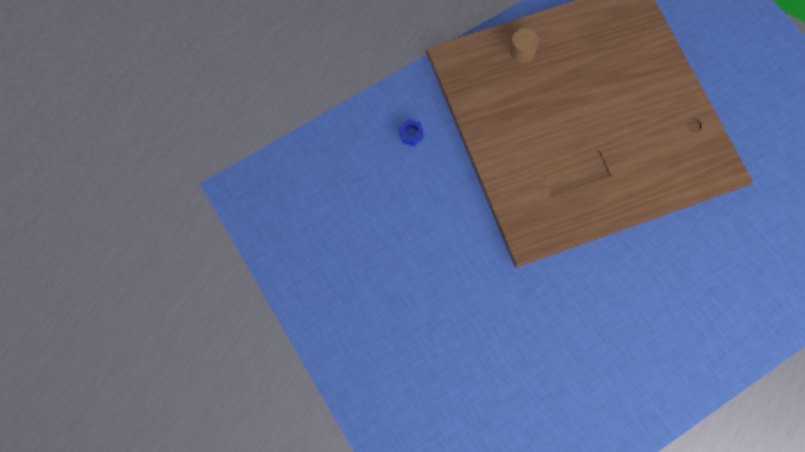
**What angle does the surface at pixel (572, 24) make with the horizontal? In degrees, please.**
0 deg.

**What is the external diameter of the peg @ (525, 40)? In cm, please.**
2 centimeters.

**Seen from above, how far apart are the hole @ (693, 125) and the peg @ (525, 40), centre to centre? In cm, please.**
16 centimeters.

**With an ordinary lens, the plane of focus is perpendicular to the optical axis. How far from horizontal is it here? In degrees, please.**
16 deg.

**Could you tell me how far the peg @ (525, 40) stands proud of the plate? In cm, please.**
2 centimeters.

